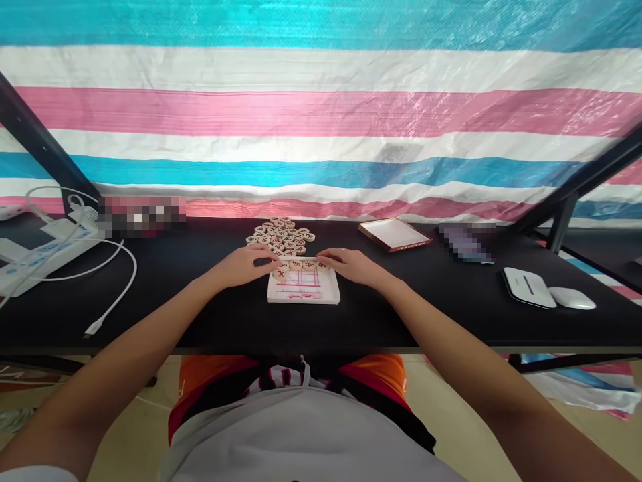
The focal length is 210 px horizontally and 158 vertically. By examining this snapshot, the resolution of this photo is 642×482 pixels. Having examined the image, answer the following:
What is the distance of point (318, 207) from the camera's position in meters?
0.53

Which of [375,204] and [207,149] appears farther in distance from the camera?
[375,204]

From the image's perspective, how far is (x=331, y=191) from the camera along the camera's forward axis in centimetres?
48.5

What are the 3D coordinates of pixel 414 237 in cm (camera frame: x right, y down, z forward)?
(21.6, -1.2, 54.6)

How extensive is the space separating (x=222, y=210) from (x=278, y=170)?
8.81 inches

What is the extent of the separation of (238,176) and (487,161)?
19.65 inches

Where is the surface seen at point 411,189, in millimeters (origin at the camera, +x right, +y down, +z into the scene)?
(200, -155, 522)

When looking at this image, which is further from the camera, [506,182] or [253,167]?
[506,182]

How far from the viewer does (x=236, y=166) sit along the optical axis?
1.289 feet

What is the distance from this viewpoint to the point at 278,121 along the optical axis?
33.5 centimetres

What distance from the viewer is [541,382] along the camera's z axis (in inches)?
38.91

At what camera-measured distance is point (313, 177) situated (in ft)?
1.50

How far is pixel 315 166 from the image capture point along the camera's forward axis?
1.373 feet

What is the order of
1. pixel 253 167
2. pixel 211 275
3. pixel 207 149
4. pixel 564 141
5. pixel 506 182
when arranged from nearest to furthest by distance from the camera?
pixel 211 275 → pixel 207 149 → pixel 253 167 → pixel 564 141 → pixel 506 182

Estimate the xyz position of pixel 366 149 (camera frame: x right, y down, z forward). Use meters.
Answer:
(0.076, -0.214, 0.391)

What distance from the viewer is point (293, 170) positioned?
42.3cm

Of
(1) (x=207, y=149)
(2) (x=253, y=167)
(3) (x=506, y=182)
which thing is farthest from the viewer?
(3) (x=506, y=182)

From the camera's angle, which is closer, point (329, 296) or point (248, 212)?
point (329, 296)

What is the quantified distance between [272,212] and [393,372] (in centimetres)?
52.1

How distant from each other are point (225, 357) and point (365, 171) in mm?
550

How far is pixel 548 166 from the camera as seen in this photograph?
1.653 ft

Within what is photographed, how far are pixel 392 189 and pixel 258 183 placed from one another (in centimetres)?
30.0

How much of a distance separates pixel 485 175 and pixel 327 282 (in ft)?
1.48
